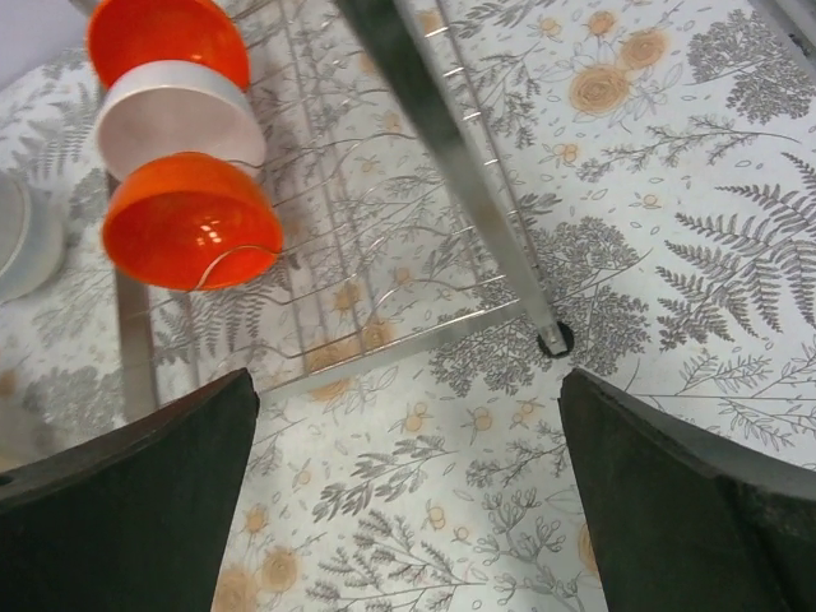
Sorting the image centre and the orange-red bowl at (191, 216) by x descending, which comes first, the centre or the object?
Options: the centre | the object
the centre
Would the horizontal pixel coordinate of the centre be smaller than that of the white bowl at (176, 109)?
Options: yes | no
no
